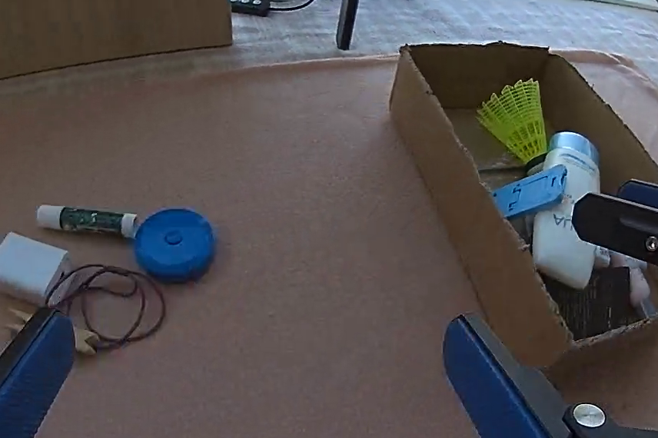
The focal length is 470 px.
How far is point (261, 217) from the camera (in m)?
0.312
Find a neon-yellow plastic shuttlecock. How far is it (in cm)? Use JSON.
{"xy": [510, 112], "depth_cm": 32.5}
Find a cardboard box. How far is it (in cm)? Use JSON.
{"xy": [459, 147], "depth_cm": 26.9}
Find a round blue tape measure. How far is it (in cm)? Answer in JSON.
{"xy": [173, 243], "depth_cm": 27.9}
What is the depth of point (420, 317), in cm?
26.0
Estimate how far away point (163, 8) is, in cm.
42.9
